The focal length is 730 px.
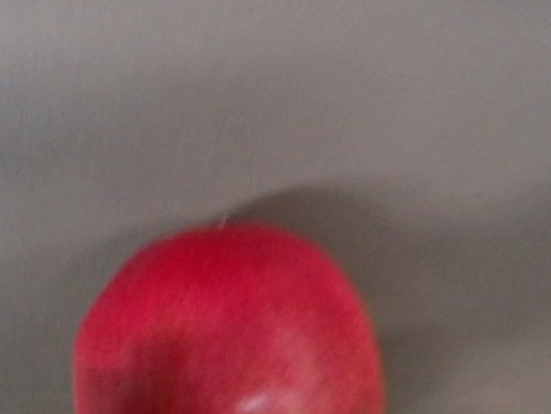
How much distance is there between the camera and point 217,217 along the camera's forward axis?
0.702 ft

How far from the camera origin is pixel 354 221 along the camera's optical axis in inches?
8.36

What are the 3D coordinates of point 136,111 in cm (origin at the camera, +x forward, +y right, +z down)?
(20.6, -4.0, -2.7)

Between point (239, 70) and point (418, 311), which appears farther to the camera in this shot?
point (418, 311)

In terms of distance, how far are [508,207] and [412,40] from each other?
55 millimetres

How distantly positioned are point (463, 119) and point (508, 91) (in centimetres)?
1.4

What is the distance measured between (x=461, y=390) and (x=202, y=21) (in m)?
0.136

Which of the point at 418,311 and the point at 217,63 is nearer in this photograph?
the point at 217,63

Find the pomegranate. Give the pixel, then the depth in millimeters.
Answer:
(230, 379), 161 millimeters

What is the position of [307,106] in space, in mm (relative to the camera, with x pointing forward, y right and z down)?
(201, 9, -28)

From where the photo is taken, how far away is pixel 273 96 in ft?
0.660

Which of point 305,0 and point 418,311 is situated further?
point 418,311

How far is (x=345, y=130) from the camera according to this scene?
8.00 inches

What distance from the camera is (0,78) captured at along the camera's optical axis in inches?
8.09

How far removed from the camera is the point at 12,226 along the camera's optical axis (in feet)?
0.726

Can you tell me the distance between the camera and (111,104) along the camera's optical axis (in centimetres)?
20.5

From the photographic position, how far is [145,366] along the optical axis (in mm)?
164
